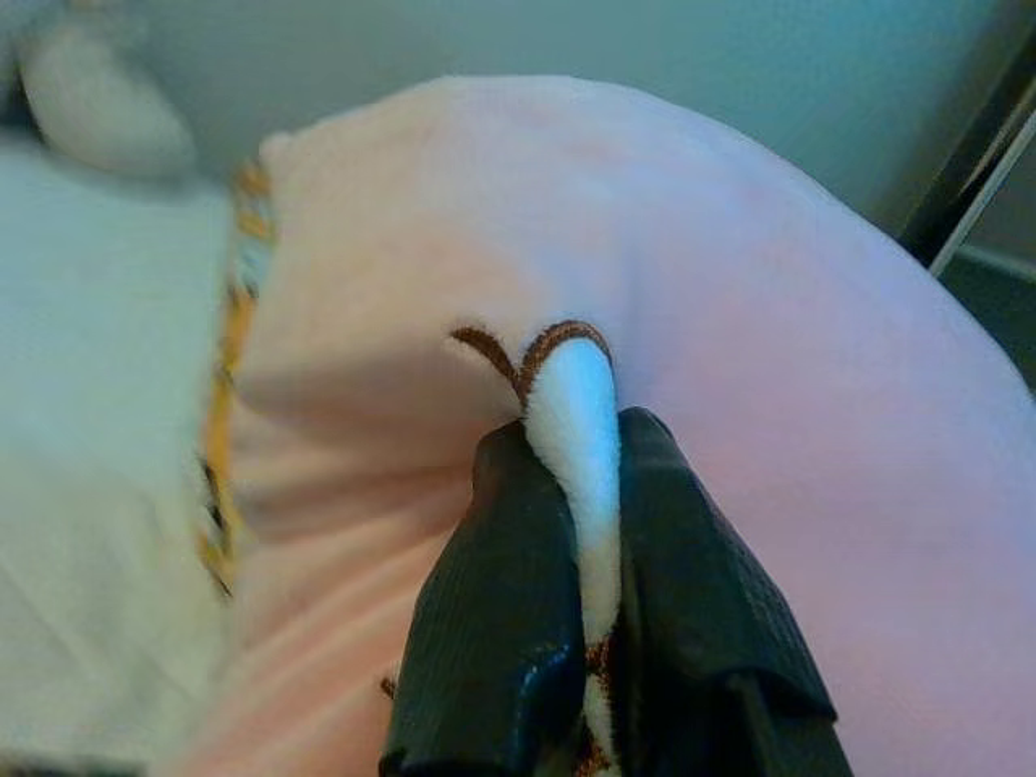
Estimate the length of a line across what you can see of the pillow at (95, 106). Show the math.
True span: about 15.6 cm
Endpoints: (43, 130), (152, 81)
Span in pixels = sqrt((152 - 43)^2 + (130 - 81)^2) = 120 px
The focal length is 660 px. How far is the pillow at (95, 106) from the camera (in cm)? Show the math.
Depth = focal length * true span / span in pixels = 660 * 15.6 / 120 = 85.8 cm
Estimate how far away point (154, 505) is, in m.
0.41
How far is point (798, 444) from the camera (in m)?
0.12
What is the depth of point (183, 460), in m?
0.46
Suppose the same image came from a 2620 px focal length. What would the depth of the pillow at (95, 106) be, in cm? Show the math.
Depth = focal length * true span / span in pixels = 2620 * 15.6 / 120 = 340.6 cm
